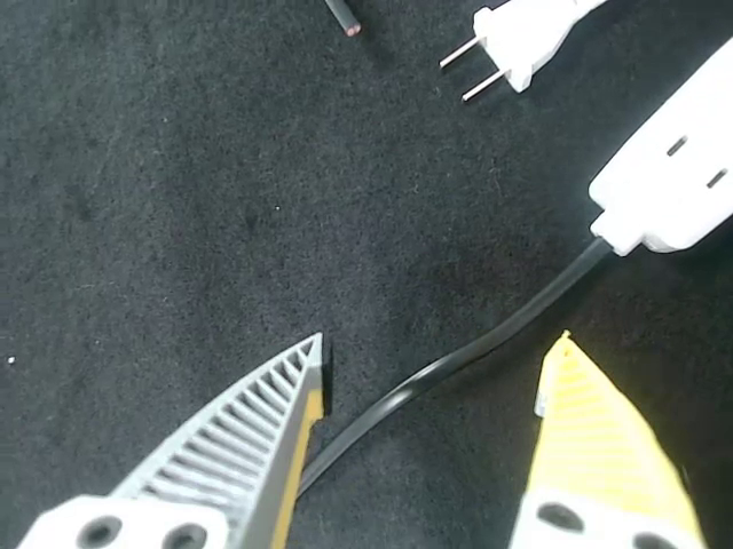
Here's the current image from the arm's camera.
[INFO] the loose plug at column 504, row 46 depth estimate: 14.5 centimetres
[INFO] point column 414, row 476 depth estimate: 14.6 centimetres
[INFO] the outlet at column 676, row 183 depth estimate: 12.9 centimetres
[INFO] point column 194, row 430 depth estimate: 8.9 centimetres
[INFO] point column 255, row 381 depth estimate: 10.2 centimetres
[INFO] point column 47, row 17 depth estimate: 18.5 centimetres
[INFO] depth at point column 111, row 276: 17.2 centimetres
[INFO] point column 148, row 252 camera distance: 17.0 centimetres
